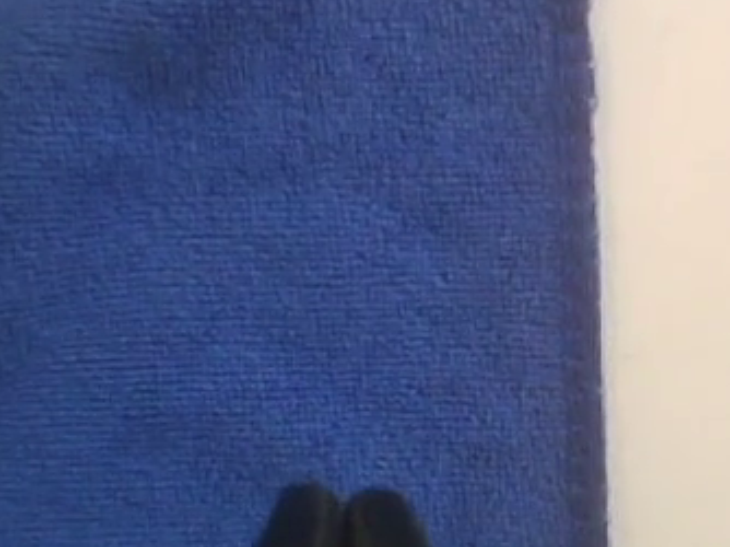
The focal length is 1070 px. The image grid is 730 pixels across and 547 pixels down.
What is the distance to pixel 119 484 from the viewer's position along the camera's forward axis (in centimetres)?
15.5

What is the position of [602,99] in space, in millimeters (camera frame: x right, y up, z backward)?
(34, 25, -157)

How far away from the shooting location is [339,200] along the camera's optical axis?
0.155 m

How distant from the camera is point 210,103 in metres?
0.155

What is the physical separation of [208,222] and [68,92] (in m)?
0.027

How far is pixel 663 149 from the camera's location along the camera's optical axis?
0.517 ft

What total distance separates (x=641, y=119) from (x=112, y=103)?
0.250 ft

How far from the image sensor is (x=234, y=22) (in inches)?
6.06

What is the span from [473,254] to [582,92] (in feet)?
0.092

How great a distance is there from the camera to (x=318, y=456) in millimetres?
156

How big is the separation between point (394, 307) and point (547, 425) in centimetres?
2.8

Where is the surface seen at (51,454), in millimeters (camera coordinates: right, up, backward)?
(-45, -26, -155)

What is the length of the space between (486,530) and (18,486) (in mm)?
68

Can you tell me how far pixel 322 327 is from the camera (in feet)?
0.510

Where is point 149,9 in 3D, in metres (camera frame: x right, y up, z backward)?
(-0.031, 0.037, -0.153)

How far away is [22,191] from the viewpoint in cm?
15.4

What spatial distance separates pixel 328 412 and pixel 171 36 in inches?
2.30

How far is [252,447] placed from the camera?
0.510 feet
